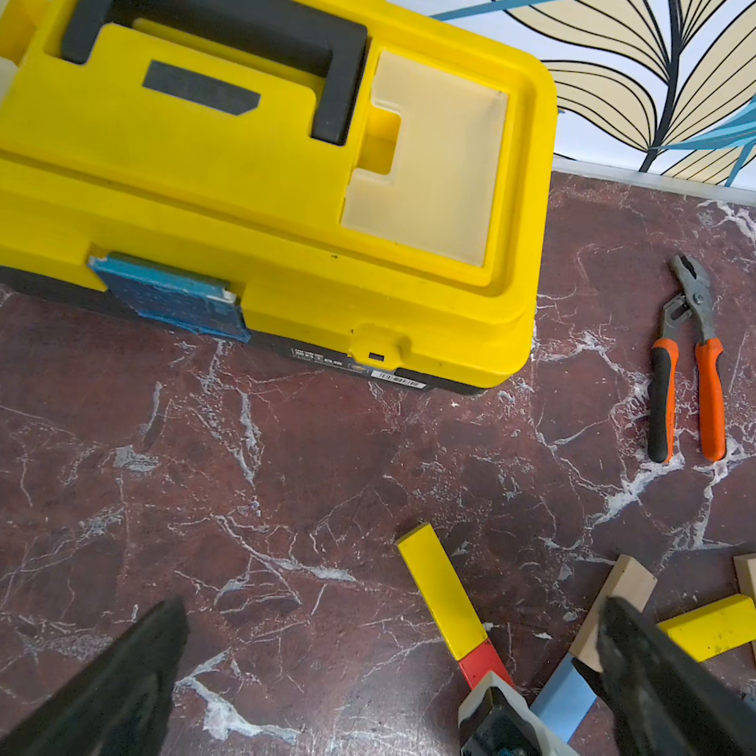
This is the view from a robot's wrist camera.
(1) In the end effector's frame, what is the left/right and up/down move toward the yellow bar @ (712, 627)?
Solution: 27.3 centimetres to the right, then 25.0 centimetres down
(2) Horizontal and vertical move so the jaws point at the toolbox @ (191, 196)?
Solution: 8.4 centimetres to the left, then 7.1 centimetres up
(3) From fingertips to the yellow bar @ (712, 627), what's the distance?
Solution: 40.6 centimetres
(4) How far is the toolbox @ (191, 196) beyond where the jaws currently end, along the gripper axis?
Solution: 13.1 centimetres
